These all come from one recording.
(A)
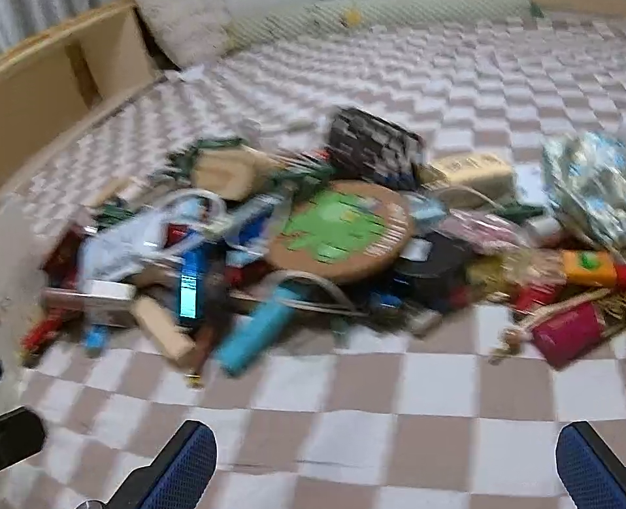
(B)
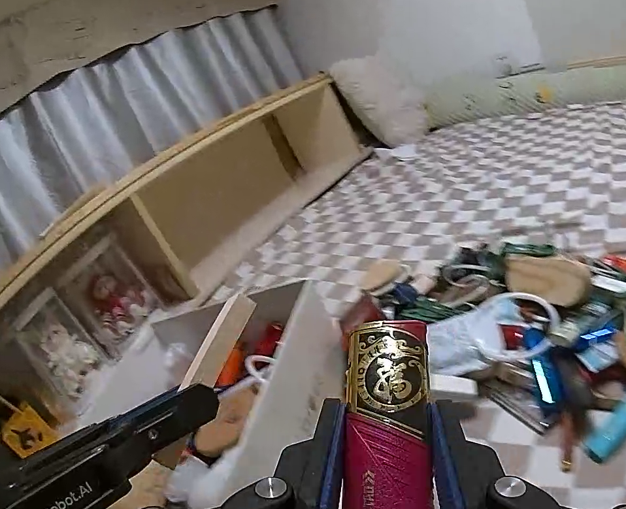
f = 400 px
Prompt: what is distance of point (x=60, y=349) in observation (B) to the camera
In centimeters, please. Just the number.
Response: 66.0

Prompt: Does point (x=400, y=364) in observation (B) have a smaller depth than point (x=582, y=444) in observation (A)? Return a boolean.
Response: false

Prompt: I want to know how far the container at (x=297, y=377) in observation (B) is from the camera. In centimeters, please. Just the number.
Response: 33.5

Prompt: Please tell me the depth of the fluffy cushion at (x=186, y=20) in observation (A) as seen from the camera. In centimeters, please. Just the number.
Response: 97.2

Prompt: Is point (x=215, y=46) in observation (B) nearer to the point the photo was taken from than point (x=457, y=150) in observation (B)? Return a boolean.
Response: false

